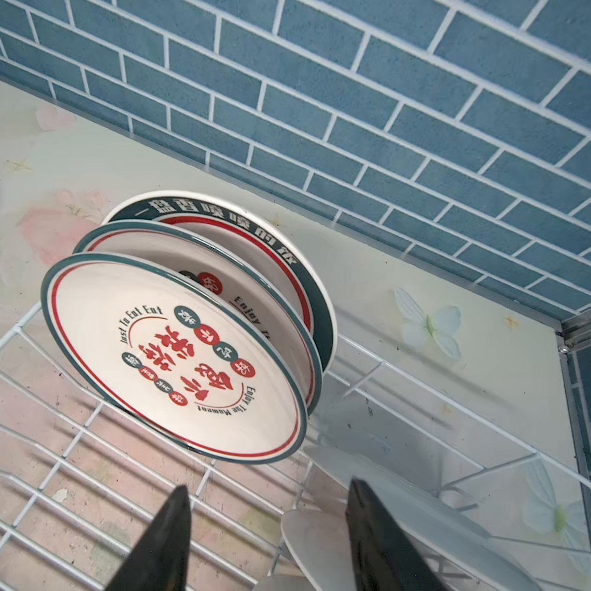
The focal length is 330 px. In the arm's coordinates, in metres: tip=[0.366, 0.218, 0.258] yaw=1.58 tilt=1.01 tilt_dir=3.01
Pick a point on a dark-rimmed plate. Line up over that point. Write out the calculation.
Dark-rimmed plate: pixel (220, 210)
Going straight down, the gripper lands at: (203, 513)
Gap right in the image ~ -0.016 m (measured parallel to the ground, though from here the point appears right of the landing spot)
Gap up in the image ~ 0.148 m
Image right, in the arm's axes = (cos(yaw), sin(yaw)) = (cos(1.58), sin(1.58)) = (-0.009, 1.000)
Image up, in the arm's axes = (-sin(yaw), cos(yaw)) = (-1.000, -0.009)
Move = gap right * image right + gap up * image up = -0.016 * (-0.009, 1.000) + 0.148 * (-1.000, -0.009) = (-0.148, -0.017) m
Target = tip + move = (0.366, 0.218) + (-0.148, -0.017) = (0.218, 0.201) m
Distance to move = sqrt((-0.148)**2 + (-0.017)**2) = 0.149 m
Already lined up (within 0.02 m)? 0.149 >= 0.02, so no
